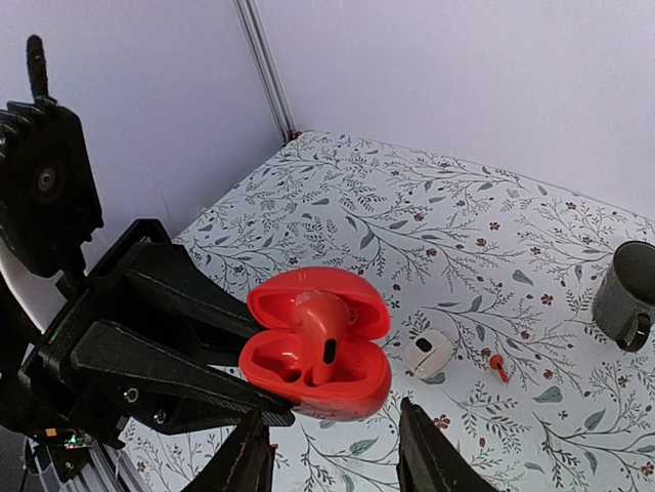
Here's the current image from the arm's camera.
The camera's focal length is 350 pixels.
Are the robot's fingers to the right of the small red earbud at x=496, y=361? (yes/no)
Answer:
No.
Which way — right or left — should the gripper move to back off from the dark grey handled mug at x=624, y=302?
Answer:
Left.
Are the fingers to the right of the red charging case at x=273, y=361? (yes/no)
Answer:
Yes.
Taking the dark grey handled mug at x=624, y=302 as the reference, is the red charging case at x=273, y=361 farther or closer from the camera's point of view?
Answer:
Closer.
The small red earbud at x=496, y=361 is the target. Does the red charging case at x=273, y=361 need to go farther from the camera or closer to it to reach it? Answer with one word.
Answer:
Farther.
